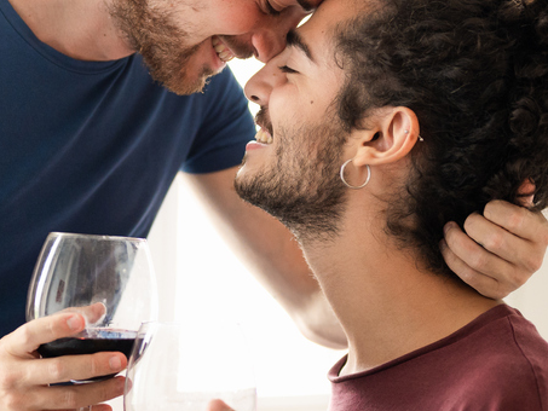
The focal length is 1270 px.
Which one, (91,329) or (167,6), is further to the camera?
(167,6)

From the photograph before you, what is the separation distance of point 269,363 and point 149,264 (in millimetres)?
1229

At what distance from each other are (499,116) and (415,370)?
0.30m

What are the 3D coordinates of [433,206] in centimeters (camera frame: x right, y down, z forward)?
(18, 0, 144)

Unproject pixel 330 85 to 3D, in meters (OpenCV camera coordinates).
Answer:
(0.07, -0.14, 1.48)

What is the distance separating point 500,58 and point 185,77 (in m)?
0.47

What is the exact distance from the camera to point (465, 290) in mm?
1431

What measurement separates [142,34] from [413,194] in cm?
45

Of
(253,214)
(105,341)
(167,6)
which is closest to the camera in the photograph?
(105,341)

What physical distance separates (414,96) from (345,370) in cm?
34

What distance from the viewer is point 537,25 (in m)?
1.40

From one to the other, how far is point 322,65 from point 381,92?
9cm

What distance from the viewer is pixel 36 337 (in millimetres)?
1212

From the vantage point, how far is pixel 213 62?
1718 millimetres

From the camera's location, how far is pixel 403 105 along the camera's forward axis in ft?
4.69

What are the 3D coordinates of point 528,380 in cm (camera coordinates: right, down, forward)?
(24, 17, 123)

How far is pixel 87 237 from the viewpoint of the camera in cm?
129

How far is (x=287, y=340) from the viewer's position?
2546 mm

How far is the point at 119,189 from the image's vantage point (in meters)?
1.79

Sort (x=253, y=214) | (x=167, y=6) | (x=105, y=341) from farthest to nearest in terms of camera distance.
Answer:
(x=253, y=214)
(x=167, y=6)
(x=105, y=341)

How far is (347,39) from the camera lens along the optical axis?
58.1 inches
